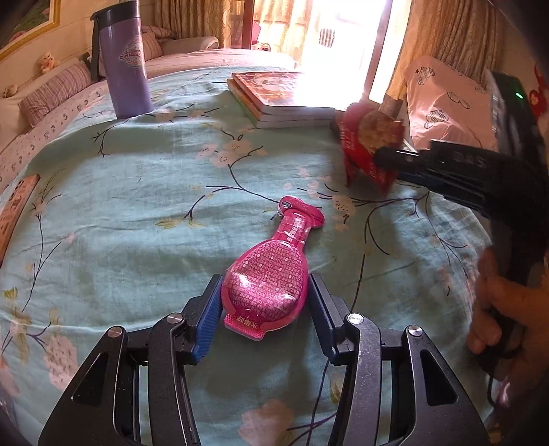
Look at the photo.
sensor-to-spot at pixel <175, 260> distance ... 0.13 metres
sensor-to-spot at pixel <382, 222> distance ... 0.16 metres
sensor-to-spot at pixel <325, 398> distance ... 0.08 metres
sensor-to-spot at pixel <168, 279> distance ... 0.12 metres
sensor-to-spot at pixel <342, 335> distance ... 0.07 metres
